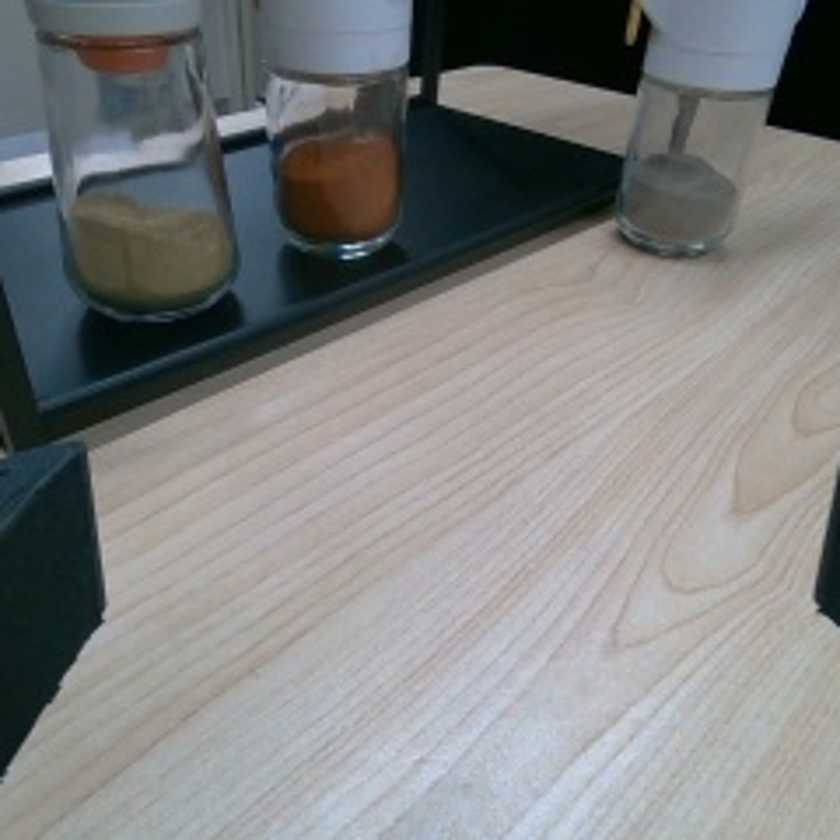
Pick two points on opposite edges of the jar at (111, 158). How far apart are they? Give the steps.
True span ≈ 5.6 cm
Endpoints: (54, 167), (217, 144)
Apparent span = √((217 − 54)² + (167 − 144)²) = 165 px
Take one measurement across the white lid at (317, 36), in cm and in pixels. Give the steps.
True span ≈ 5.8 cm
Endpoints: (260, 36), (407, 36)
Apparent span = 407 − 260 = 147 px
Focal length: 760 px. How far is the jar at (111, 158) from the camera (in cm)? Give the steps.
Depth = focal length × true span ÷ apparent span = 760 × 5.6 ÷ 165 = 25.8 cm
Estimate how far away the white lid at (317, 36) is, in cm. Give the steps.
Depth = focal length × true span ÷ apparent span = 760 × 5.8 ÷ 147 = 30.0 cm
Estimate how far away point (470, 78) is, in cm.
68.9
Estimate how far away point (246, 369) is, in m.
0.286
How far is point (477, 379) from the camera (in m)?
0.286
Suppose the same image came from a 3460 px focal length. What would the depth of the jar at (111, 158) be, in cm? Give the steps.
Depth = focal length × true span ÷ apparent span = 3460 × 5.6 ÷ 165 = 117.4 cm
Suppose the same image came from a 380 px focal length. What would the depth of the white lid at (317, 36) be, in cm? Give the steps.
Depth = focal length × true span ÷ apparent span = 380 × 5.8 ÷ 147 = 15.0 cm
